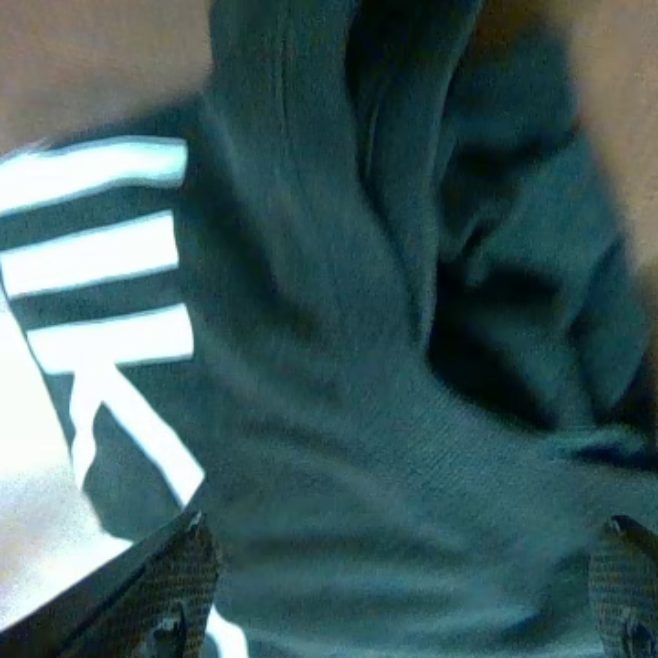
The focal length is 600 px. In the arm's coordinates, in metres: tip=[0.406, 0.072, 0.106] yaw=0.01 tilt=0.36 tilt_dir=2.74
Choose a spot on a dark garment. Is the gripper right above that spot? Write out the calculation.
Dark garment: at (373, 344)
Going straight down, the gripper lands at: (509, 351)
Gap right in the picture ≈ -0.043 m
Gap up in the picture ≈ -0.001 m
Picture right, in the arm's axes = (cos(yaw), sin(yaw)) = (cos(0.01), sin(0.01)) = (1.000, 0.010)
Picture up, in the arm's axes = (-sin(yaw), cos(yaw)) = (-0.010, 1.000)
Move = gap right * picture right + gap up * picture up = -0.043 * (1.000, 0.010) + (-0.001) * (-0.010, 1.000) = (-0.043, -0.001) m
Target = tip + move = (0.406, 0.072) + (-0.043, -0.001) = (0.363, 0.071) m
Distance to move = sqrt((-0.043)^2 + (-0.001)^2) = 0.043 m
Lined up (within 0.02 m)? 0.043 >= 0.02, so no
